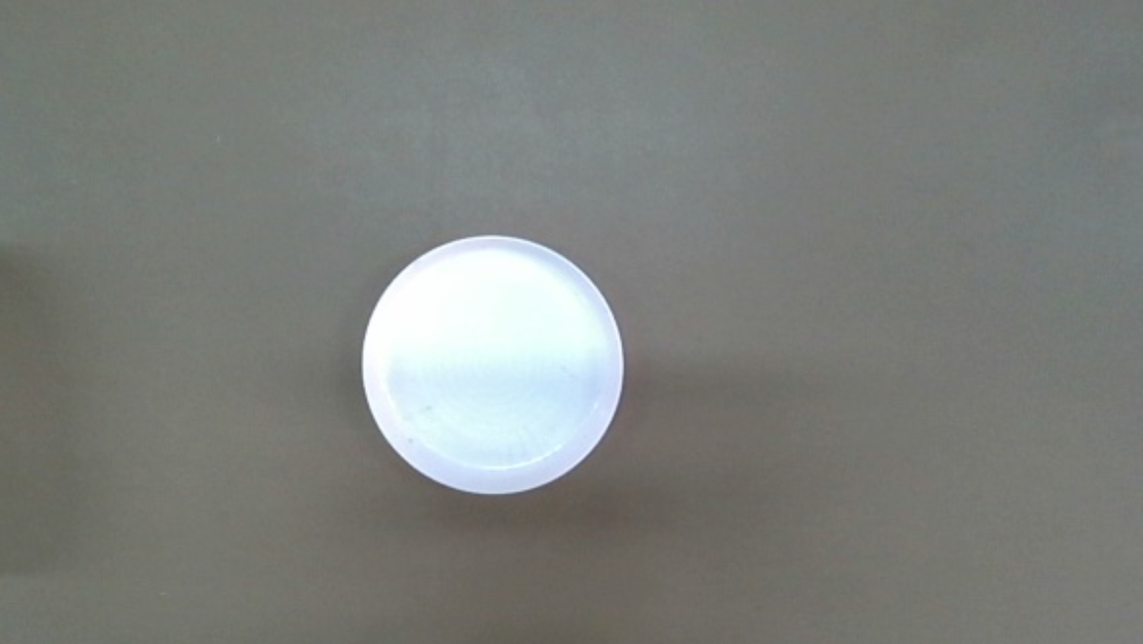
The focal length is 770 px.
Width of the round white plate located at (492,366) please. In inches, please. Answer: ~7.3 in
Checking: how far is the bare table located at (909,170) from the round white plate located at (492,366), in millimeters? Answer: ~320 mm
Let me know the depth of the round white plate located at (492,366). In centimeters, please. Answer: ~55.3 cm
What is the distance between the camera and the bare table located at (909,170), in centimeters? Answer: ~52.4 cm
